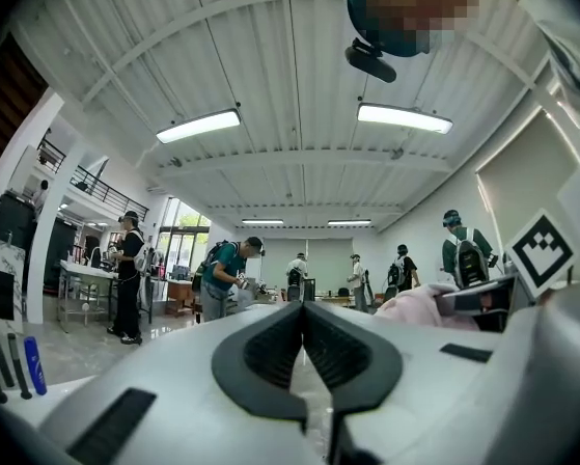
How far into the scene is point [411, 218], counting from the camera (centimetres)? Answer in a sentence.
Measured from the camera, point [411, 218] is 353 cm away.

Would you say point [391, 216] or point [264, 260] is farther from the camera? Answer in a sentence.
Comparing point [391, 216] with point [264, 260], the object at greater depth is point [264, 260].

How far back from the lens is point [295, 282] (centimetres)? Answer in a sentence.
The z-distance from the camera to point [295, 282] is 368 cm.

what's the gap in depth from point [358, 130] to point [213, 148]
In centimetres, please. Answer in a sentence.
Seen from the camera, point [213, 148] lies further off than point [358, 130] by about 48 cm.

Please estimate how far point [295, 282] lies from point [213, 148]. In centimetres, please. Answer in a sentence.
Point [295, 282] and point [213, 148] are 324 cm apart.

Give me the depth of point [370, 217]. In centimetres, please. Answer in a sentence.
Measured from the camera, point [370, 217] is 434 cm away.

